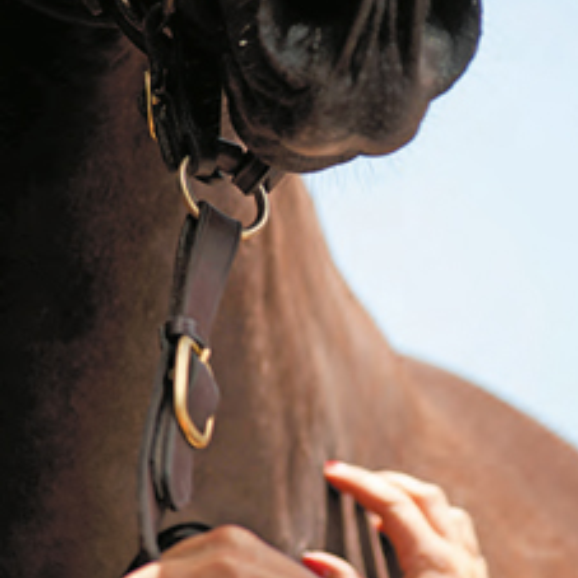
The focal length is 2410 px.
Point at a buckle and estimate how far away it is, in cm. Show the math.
Location: (182, 393)
Edge pixels: (184, 337), (194, 449)
Span in pixels = √((194 - 184)² + (449 - 337)²) = 112 px
Actual span ≈ 5.4 cm
Distance = focal length × actual span / span in pixels = 2410 × 5.4 / 112 = 116.2 cm
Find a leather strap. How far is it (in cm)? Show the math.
Location: (187, 373)
Edge pixels: (148, 556), (212, 207)
Span in pixels = √((212 - 148)² + (556 - 207)²) = 355 px
Actual span ≈ 17.2 cm
Distance = focal length × actual span / span in pixels = 2410 × 17.2 / 355 = 116.8 cm
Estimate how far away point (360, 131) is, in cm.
106.4
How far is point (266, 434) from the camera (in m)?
1.344
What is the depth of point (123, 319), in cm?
127.4
